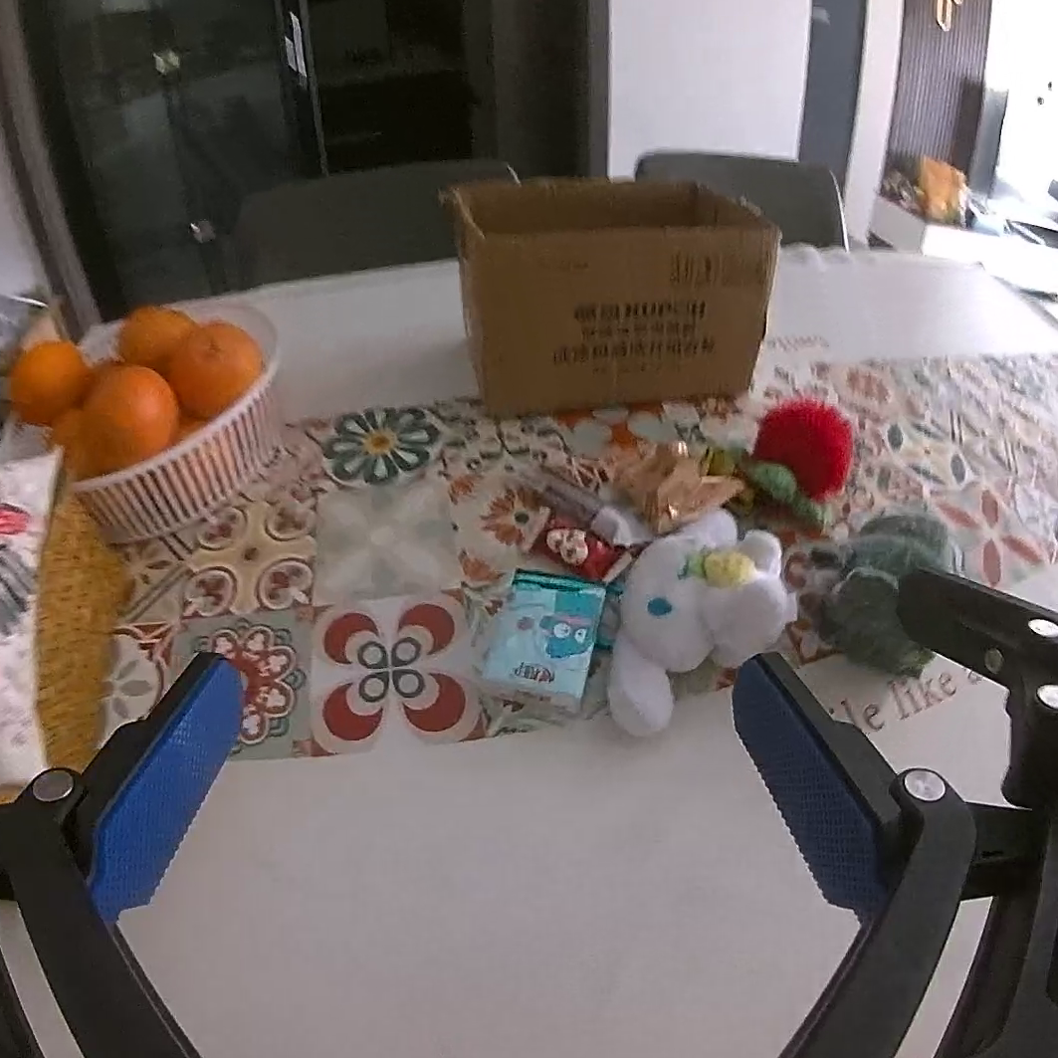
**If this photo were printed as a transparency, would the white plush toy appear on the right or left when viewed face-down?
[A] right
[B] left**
[B] left

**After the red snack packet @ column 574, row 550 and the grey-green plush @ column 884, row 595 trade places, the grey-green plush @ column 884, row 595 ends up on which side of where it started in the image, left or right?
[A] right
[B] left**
[B] left

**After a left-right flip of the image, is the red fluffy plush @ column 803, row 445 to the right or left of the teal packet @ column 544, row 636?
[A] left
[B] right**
[A] left

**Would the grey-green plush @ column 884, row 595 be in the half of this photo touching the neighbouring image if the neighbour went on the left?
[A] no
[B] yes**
[A] no

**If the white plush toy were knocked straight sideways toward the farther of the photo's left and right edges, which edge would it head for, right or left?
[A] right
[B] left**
[B] left

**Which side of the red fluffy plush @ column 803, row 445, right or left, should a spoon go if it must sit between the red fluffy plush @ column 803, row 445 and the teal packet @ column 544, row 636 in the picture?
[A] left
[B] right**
[A] left

